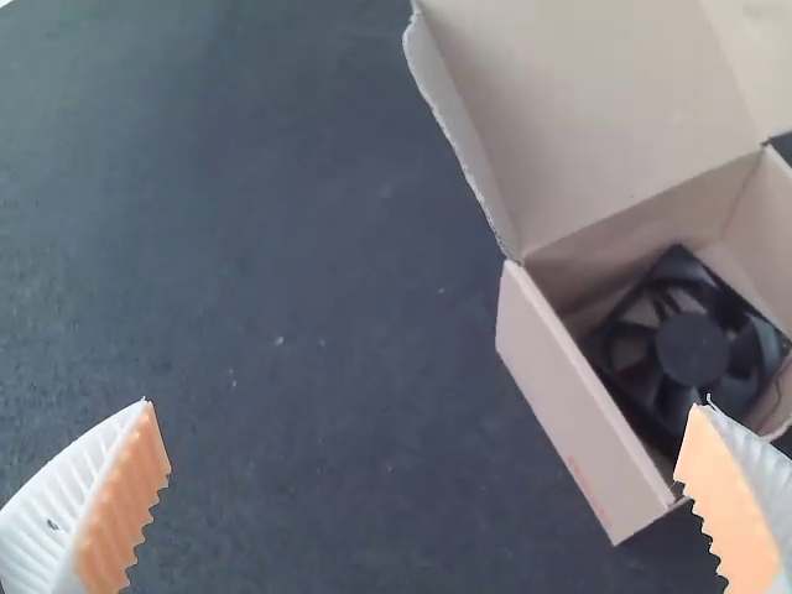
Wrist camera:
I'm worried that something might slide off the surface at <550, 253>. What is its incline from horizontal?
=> 89 degrees.
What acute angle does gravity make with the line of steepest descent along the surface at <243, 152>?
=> 90 degrees.
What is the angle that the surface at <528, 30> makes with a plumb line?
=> 49 degrees.
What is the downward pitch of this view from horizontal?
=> 60 degrees.
